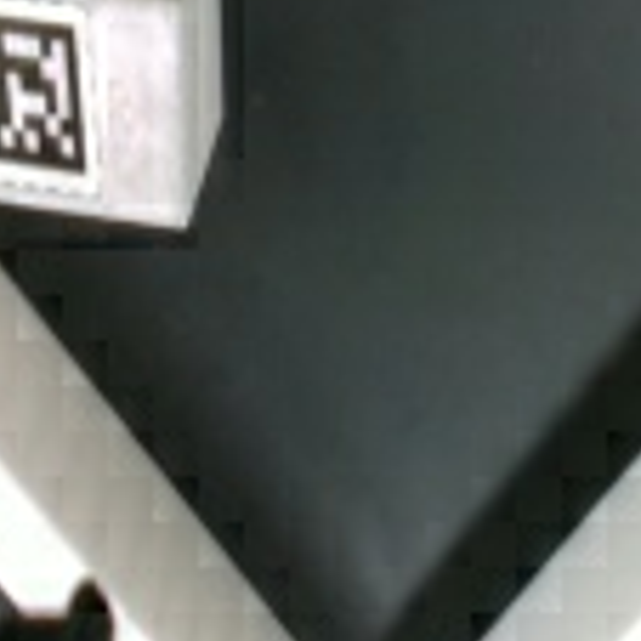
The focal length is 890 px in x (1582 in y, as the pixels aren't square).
What's the spatial distance between the spot at pixel x=93, y=263 and the white V-shaped corner bar @ x=587, y=536? In cm, please. Just the number.
13.4

Judging from the image, how far is the spot at pixel x=314, y=184 from the spot at pixel x=388, y=462? In cm, please. Just the number.
5.0

Checking: how far is the white V-shaped corner bar @ x=587, y=536 from my camera right now? In cm, please. Just the number.
23.4

distance from camera to the spot at pixel x=388, y=462? In cm, please. Just the number.
24.4

From the viewpoint of this shot, is the spot at pixel x=598, y=48 under 10cm away? Answer yes or no.
No

What's the depth to the spot at pixel x=93, y=263? In cm, please. Just the number.
23.8

Has the spot at pixel x=473, y=541 got more than 10cm of space between it and the camera? Answer yes or no.
Yes

